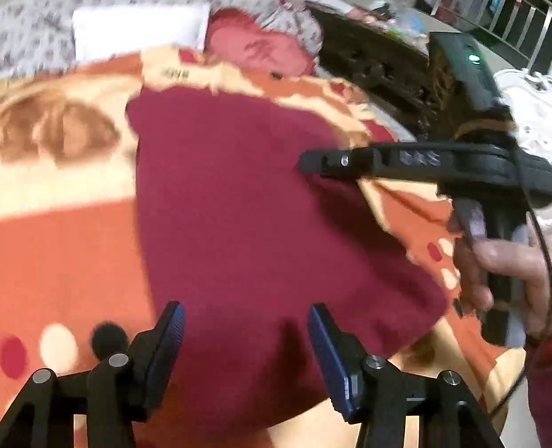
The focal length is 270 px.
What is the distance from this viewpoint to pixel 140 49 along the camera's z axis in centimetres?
56.5

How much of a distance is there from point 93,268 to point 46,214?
6.8cm

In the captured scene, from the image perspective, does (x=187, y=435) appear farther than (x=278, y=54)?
No

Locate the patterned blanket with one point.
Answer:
[27,242]

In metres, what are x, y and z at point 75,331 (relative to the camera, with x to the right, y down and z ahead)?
(-0.138, 0.073, 0.141)

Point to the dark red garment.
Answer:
[249, 202]

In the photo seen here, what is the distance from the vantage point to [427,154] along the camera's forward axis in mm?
118

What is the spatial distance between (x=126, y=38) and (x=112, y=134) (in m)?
0.51

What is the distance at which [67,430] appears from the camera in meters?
0.04

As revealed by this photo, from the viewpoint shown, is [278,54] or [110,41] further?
[278,54]

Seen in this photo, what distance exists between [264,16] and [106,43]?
600 mm

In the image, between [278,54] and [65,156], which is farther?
[278,54]

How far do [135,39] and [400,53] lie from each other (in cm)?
99.5

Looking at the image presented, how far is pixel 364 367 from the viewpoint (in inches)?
2.90

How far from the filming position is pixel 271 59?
2.532 ft

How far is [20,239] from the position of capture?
0.15 m

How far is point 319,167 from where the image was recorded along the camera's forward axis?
19.4 cm

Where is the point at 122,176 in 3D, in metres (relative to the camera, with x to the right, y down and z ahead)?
(-0.134, -0.044, 0.212)

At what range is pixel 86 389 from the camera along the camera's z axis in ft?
0.18
